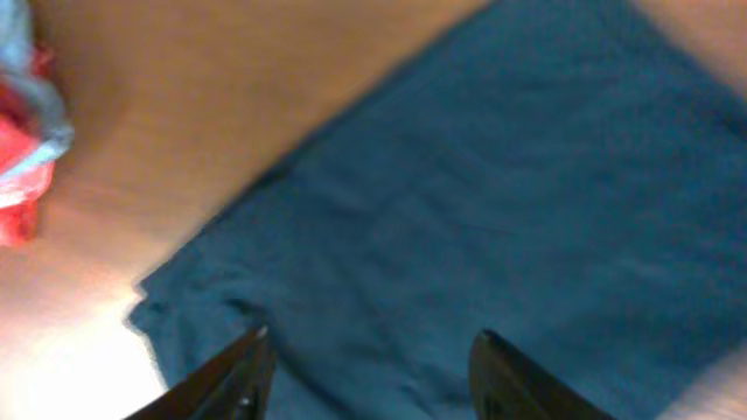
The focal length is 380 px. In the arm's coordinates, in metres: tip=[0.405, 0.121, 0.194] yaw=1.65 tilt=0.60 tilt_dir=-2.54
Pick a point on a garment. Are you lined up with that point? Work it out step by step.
Garment: at (511, 202)
Spot straight below the gripper: (457, 276)
Offset right in the image: about 0.039 m
Offset up in the image: about 0.055 m
Image right, in the arm's axes = (cos(yaw), sin(yaw)) = (cos(1.65), sin(1.65)) = (-0.079, 0.997)
Image up, in the arm's axes = (-sin(yaw), cos(yaw)) = (-0.997, -0.079)
Move = offset right * image right + offset up * image up = 0.039 * (-0.079, 0.997) + 0.055 * (-0.997, -0.079) = (-0.058, 0.035) m
New position = tip + move = (0.405, 0.121) + (-0.058, 0.035) = (0.347, 0.156) m
Distance to move = sqrt((-0.058)^2 + 0.035^2) = 0.068 m
Lined up (within 0.02 m)? 0.068 >= 0.02, so no
